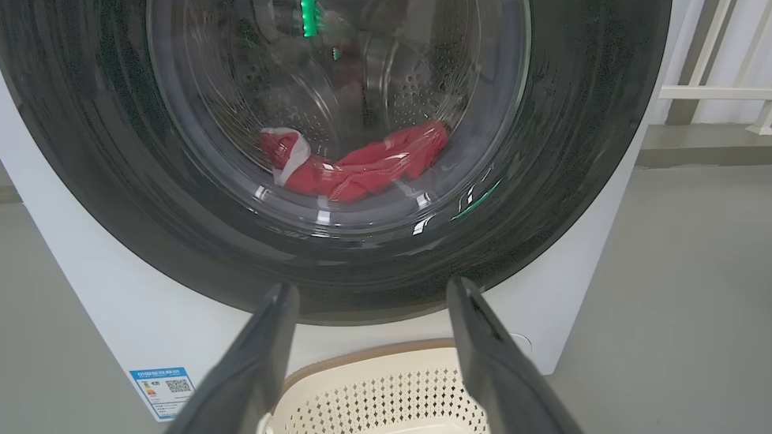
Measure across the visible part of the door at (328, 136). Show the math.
Real size ≈ 45.6 cm
Endpoints: (32, 136), (631, 136)
Apparent size = 631 − 32 = 599 px
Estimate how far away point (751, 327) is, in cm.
65.9
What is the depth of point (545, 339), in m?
0.523
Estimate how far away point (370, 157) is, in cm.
43.8
